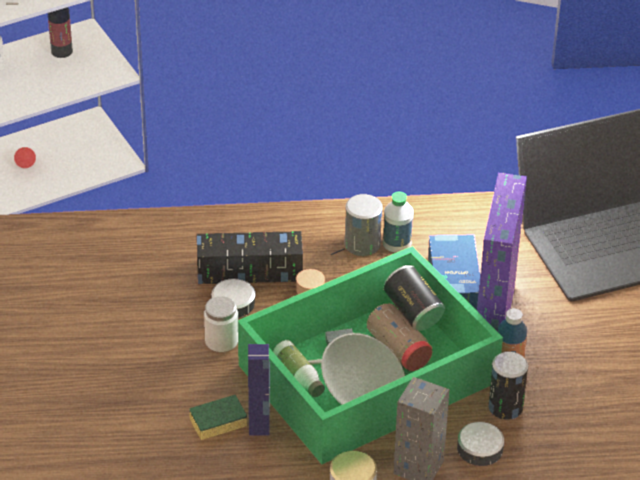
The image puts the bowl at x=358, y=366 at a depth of 12.6ft.
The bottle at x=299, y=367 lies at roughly 12.5ft from the camera.
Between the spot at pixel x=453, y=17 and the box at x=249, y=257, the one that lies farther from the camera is the spot at pixel x=453, y=17.
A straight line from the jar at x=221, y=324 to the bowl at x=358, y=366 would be 0.9ft long.
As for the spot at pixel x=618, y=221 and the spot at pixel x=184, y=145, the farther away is the spot at pixel x=184, y=145.
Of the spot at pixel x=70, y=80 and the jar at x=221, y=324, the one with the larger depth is the spot at pixel x=70, y=80.
